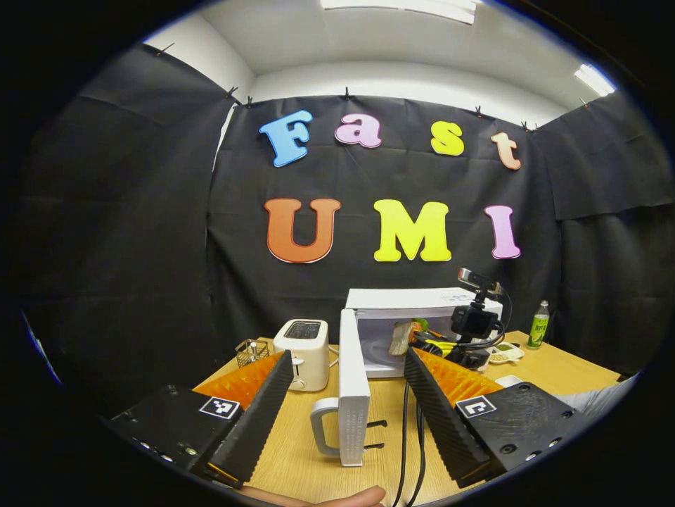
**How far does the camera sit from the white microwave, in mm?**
555 millimetres

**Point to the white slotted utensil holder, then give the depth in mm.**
not in the image

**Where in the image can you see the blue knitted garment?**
blue knitted garment not found

